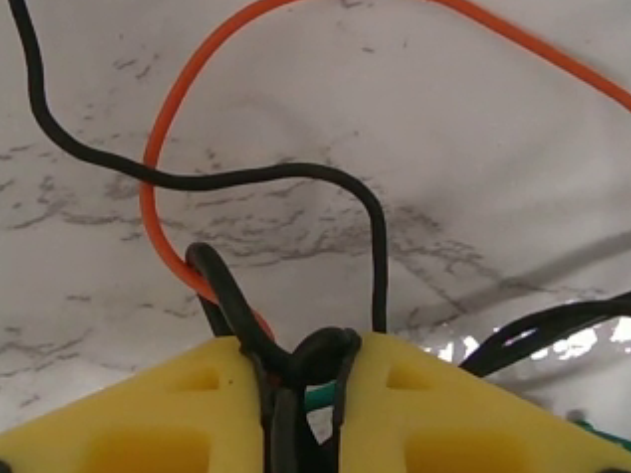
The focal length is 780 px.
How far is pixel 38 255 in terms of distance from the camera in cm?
11.3

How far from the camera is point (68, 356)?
0.118 meters

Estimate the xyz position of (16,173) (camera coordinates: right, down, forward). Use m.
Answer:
(-0.043, -0.009, 0.109)

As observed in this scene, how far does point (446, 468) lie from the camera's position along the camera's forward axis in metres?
0.076

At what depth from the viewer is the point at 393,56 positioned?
0.106 meters

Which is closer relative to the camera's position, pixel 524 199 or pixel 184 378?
pixel 184 378

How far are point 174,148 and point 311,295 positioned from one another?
0.030 m

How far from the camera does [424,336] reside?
0.120 m

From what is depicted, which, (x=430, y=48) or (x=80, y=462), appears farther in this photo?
(x=430, y=48)

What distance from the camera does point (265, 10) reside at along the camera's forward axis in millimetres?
104

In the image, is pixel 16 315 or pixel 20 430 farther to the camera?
pixel 16 315

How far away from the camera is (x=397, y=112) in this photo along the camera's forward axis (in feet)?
0.357

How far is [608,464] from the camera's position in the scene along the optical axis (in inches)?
2.71

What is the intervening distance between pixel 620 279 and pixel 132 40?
7.9 centimetres

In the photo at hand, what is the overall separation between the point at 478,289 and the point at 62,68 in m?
0.068

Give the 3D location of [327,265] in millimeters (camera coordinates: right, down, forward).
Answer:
(2, 4, 115)

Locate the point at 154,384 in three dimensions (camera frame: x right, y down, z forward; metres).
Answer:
(-0.016, 0.015, 0.081)

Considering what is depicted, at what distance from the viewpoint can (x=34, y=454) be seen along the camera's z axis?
6.8 cm

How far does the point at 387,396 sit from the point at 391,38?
51 mm
